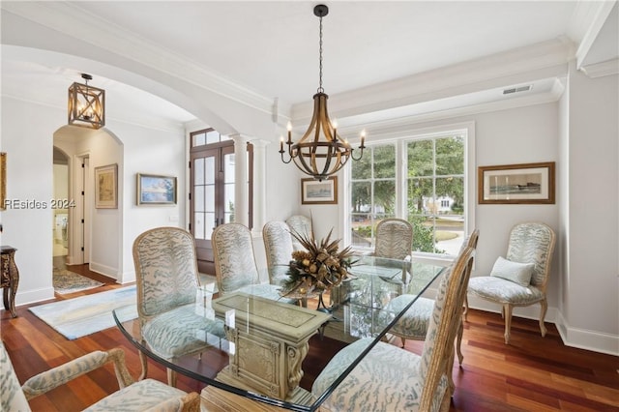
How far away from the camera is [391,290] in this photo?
2236mm

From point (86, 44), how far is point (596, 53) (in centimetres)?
404

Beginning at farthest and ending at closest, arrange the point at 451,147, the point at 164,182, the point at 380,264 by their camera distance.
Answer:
the point at 164,182 > the point at 451,147 > the point at 380,264

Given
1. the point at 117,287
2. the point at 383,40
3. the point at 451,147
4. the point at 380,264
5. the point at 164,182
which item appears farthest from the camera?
the point at 164,182

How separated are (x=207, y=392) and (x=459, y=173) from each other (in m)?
3.61

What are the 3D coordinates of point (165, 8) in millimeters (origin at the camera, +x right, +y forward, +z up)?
(-1073, 2152, 1478)

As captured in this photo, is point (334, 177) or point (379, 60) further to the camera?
point (334, 177)

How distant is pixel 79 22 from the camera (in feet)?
7.23

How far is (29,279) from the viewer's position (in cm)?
377

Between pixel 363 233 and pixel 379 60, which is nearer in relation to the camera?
pixel 379 60

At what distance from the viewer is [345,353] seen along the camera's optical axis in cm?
140

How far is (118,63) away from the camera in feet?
8.03

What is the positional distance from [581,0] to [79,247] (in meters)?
8.00

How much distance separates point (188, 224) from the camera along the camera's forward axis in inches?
217

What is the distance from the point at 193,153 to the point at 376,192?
3.48m

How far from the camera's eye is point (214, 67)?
121 inches

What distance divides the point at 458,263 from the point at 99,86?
4.50 metres

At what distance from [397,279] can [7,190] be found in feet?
15.6

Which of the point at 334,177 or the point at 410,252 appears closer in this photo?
the point at 410,252

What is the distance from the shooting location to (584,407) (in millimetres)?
1854

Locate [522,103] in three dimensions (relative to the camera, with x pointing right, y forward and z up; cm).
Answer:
(240, 325, 116)

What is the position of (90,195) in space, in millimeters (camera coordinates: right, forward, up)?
(-4337, 5703, 201)

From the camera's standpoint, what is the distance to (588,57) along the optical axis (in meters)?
2.36
